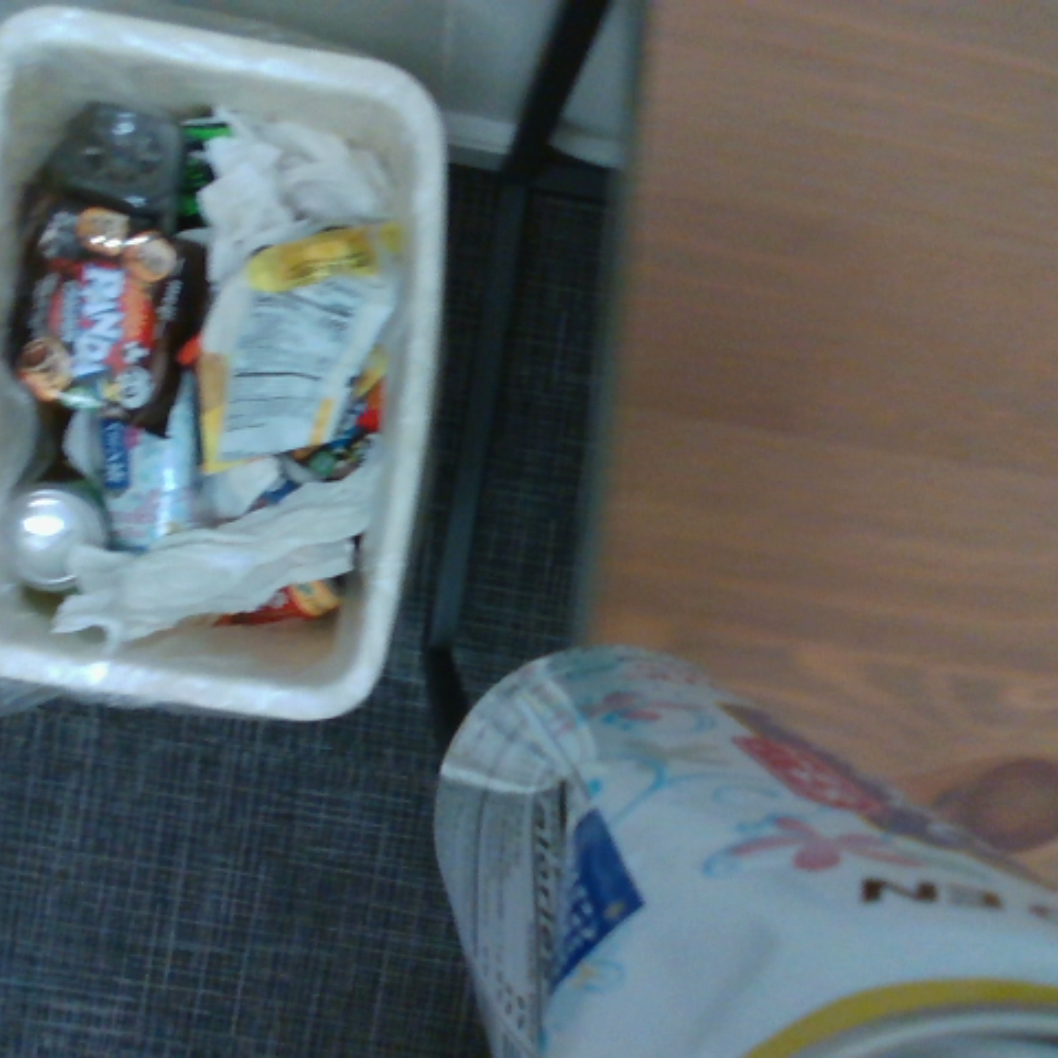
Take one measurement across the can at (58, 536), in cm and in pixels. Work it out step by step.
Physical size ≈ 5.8 cm
Edge pixels: (58, 483), (58, 591)
Apparent size = 591 - 483 = 108 px
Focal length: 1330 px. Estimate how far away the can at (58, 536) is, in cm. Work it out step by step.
Depth = focal length * physical size / apparent size = 1330 * 5.8 / 108 = 71.4 cm
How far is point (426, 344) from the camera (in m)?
0.697
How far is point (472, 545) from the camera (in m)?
1.080
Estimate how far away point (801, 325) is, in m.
0.271
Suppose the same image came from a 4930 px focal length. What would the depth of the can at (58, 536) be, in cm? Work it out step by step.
Depth = focal length * physical size / apparent size = 4930 * 5.8 / 108 = 264.8 cm
